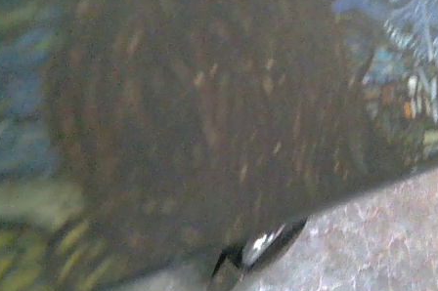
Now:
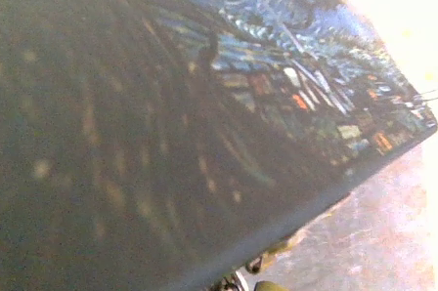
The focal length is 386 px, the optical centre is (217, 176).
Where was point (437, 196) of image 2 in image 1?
out of view
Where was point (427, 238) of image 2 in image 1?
out of view
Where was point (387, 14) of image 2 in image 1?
out of view
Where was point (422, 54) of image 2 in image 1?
out of view
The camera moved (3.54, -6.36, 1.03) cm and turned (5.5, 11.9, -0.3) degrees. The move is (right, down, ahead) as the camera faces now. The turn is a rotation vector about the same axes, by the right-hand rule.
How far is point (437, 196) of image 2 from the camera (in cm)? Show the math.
Same point in image 1: out of view, so can't triangulate
Estimated depth ≈ 72.6 cm
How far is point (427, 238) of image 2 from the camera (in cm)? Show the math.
Same point in image 1: out of view, so can't triangulate
Estimated depth ≈ 61.5 cm
